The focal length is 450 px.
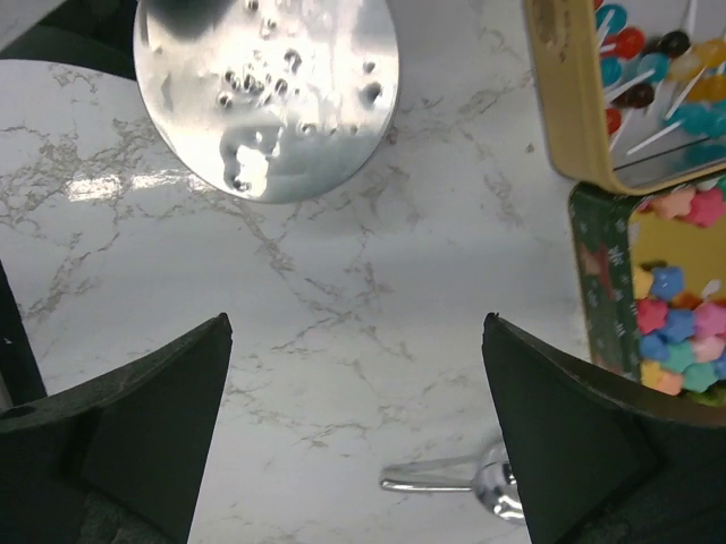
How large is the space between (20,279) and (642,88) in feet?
1.20

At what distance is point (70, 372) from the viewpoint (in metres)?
0.28

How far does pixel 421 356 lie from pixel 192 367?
0.20 m

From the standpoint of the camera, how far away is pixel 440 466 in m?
0.33

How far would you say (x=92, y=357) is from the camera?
280 mm

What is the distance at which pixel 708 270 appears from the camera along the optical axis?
0.930 ft

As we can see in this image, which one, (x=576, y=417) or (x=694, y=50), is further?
(x=694, y=50)

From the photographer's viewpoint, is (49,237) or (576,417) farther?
(49,237)

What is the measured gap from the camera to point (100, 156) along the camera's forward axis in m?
0.24

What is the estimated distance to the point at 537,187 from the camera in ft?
0.86

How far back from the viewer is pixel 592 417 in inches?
3.17

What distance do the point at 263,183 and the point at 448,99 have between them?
0.14 meters

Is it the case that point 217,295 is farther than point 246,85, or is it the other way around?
point 217,295

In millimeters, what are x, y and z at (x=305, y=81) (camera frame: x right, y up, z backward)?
(-18, 61, -141)

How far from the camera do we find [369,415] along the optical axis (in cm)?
31.1

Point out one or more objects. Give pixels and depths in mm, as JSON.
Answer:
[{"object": "star sweets", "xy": [680, 323], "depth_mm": 279}, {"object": "lollipops", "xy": [652, 58], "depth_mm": 229}, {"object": "metal spoon", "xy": [454, 486], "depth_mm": 339}, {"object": "round silver lid", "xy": [267, 95], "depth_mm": 142}]

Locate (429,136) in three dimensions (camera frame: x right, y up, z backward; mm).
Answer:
(38, 77, -249)

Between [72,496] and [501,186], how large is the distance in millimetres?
248
